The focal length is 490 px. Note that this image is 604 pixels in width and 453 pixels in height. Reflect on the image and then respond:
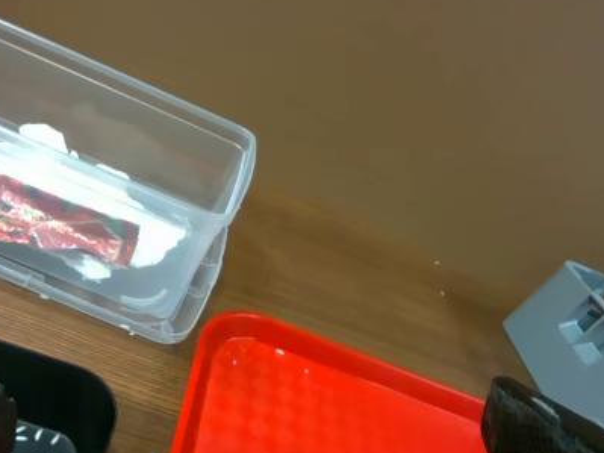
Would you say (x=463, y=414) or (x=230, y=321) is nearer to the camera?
(x=230, y=321)

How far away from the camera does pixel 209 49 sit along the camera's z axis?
54.1cm

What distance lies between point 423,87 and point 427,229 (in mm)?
188

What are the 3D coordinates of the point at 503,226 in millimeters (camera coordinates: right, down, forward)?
(260, 0, 672)

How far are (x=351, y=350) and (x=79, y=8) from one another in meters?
0.45

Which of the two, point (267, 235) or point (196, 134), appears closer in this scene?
point (196, 134)

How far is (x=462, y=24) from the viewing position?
1.801 ft

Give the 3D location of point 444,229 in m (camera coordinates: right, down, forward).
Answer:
(0.184, 0.004, 0.669)

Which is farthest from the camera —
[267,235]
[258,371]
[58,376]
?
[267,235]

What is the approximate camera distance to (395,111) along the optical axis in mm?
590

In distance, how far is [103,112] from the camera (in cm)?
42.2

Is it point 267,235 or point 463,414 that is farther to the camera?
point 267,235

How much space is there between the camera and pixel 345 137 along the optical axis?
23.63 inches

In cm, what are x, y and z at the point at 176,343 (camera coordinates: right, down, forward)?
(-8.8, 8.2, 33.6)

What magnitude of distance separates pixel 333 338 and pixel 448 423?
11.0 cm

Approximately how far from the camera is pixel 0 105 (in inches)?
16.28

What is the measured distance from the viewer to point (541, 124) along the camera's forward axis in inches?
23.96

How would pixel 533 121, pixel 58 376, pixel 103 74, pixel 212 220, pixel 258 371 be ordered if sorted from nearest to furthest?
pixel 58 376, pixel 212 220, pixel 258 371, pixel 103 74, pixel 533 121

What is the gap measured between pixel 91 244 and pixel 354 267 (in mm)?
303

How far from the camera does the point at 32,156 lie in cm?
26.3

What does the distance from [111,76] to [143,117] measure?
0.04 meters

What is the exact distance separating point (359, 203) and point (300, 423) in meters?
0.36

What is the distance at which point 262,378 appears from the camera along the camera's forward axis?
343mm
